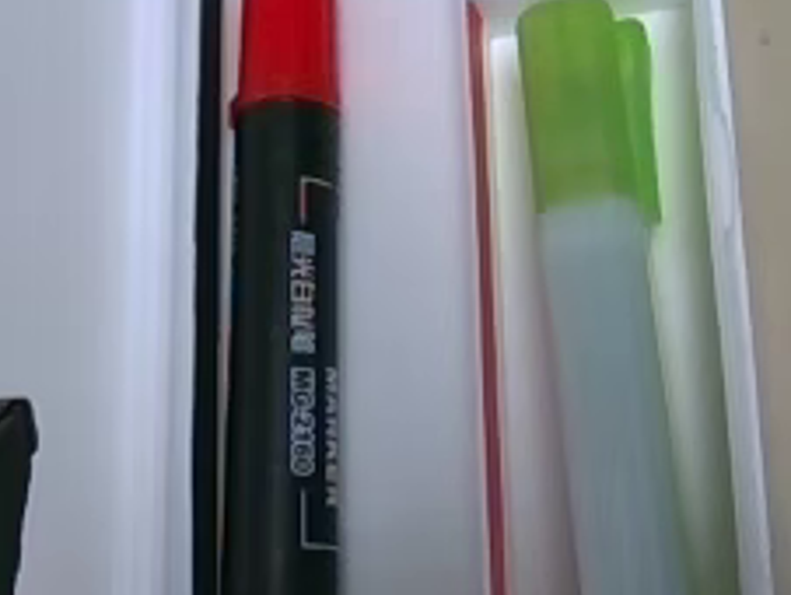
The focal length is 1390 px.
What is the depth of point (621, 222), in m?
0.196
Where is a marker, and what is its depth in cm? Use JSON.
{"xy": [278, 512], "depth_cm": 20.3}
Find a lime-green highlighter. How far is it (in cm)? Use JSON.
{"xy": [582, 57], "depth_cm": 20.2}
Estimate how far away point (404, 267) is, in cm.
22.0
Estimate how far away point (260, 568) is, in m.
0.201
